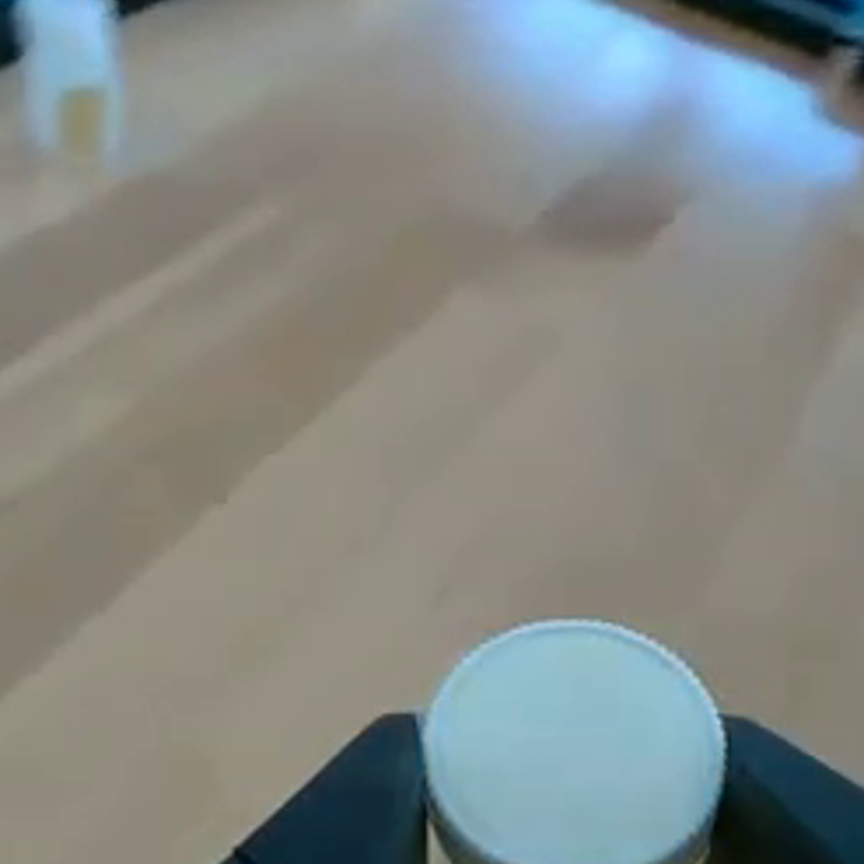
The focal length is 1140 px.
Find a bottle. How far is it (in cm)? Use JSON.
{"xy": [68, 12], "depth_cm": 42.5}
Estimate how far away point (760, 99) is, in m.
0.629
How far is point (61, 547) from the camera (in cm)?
33.3
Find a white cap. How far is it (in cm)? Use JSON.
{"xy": [571, 725], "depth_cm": 9.9}
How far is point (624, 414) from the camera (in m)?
0.422
